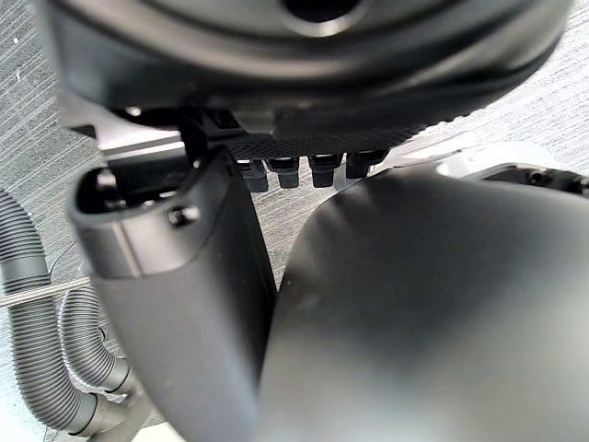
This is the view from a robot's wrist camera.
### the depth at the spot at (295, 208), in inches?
Estimated at 26.7 in.

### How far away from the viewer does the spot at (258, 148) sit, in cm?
8.1 cm, roughly.

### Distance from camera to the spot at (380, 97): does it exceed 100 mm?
No

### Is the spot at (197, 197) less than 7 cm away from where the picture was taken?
Yes

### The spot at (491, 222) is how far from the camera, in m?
About 0.068 m.

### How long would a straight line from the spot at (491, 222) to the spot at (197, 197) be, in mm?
Best guess: 69 mm.

